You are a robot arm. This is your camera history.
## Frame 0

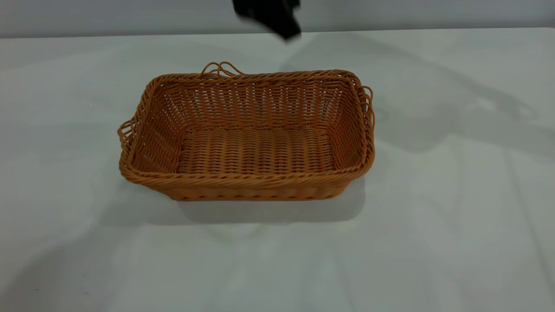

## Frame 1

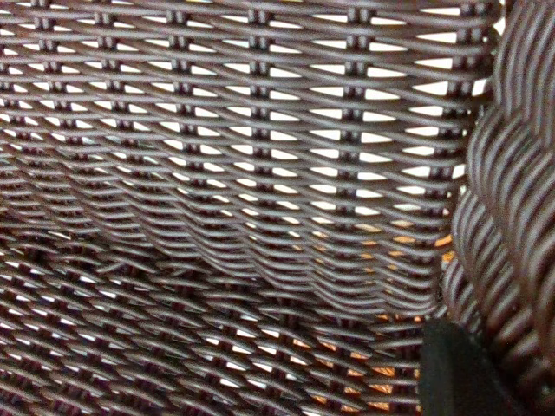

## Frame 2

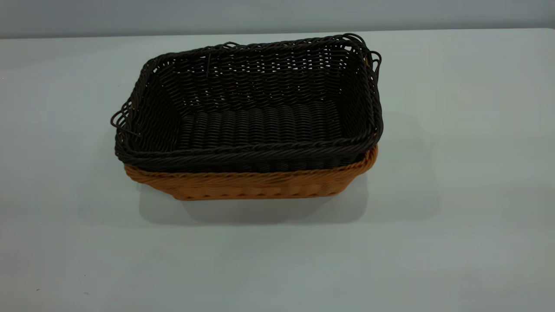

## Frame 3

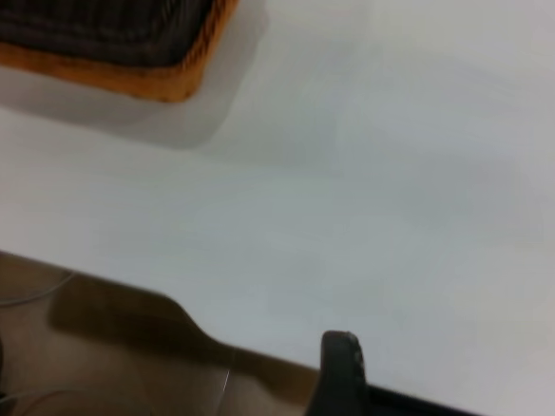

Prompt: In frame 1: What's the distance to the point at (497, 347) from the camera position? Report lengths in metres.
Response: 0.111

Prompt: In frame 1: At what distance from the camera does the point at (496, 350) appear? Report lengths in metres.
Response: 0.111

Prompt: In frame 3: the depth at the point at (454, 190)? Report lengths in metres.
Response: 0.479

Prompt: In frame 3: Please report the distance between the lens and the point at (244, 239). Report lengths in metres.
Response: 0.469

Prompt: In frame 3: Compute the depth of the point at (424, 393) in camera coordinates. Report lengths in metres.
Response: 0.434

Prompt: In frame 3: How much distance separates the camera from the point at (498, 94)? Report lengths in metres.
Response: 0.505

